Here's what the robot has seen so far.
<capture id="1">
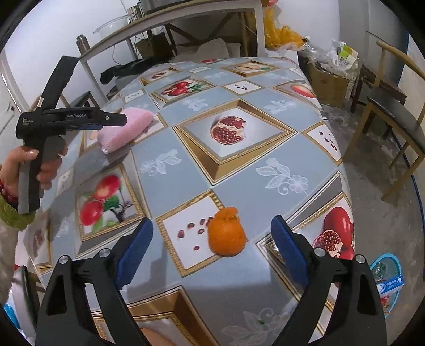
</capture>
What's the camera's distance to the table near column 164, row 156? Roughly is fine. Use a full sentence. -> The depth of the table near column 164, row 156 is 21 cm.
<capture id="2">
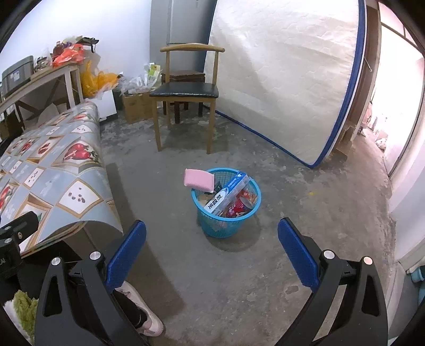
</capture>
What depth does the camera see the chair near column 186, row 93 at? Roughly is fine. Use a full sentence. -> The picture puts the chair near column 186, row 93 at a depth of 82 cm.
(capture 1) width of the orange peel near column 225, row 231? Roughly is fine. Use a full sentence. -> Measured across, the orange peel near column 225, row 231 comes to 3 cm.
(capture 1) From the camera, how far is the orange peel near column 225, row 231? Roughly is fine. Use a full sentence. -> Relative to the camera, the orange peel near column 225, row 231 sits at a depth of 12 cm.
